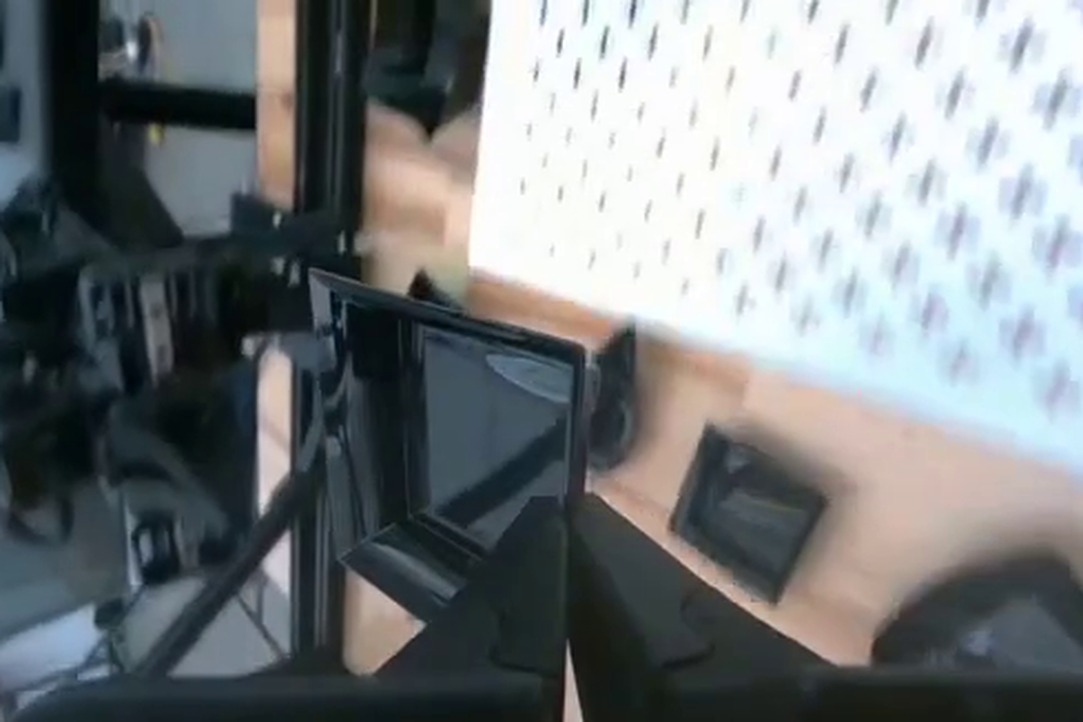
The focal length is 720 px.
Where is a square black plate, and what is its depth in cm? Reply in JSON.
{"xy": [747, 512], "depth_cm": 32.0}
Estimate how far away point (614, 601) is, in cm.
7.4
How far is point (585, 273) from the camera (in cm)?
20.6
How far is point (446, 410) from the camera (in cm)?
14.0
